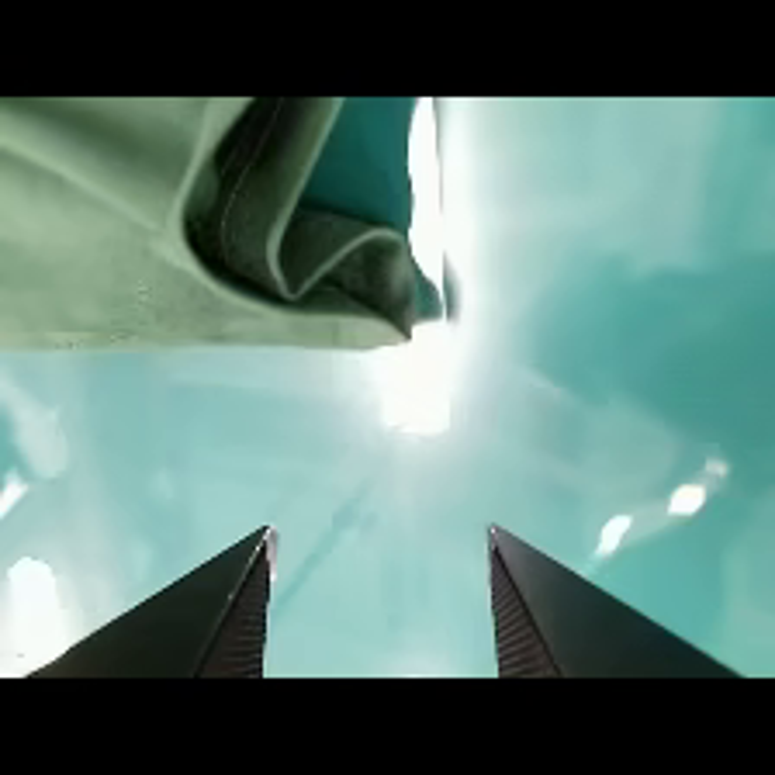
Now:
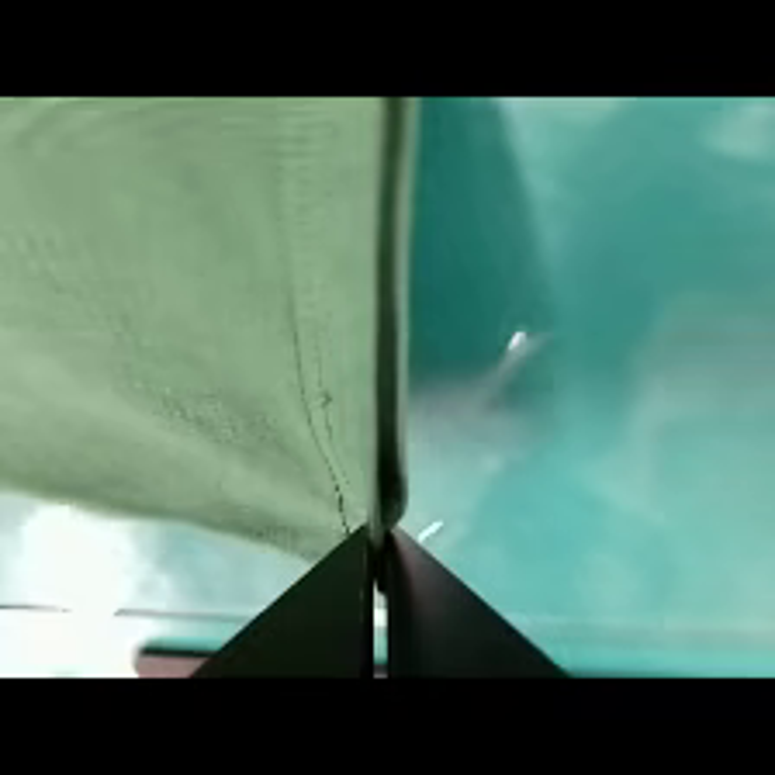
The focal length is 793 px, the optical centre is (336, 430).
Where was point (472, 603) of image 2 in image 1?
on the gripper
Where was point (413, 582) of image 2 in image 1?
on the gripper
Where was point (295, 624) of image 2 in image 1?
on the gripper
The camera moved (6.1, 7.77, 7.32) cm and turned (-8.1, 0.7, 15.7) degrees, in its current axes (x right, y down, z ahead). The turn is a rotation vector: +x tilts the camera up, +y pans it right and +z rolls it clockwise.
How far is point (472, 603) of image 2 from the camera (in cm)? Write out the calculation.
Same point in image 1: it moves with the camera, so can't triangulate
Depth ≈ 12.5 cm
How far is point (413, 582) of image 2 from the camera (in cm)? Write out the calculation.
Same point in image 1: it moves with the camera, so can't triangulate
Depth ≈ 13.4 cm
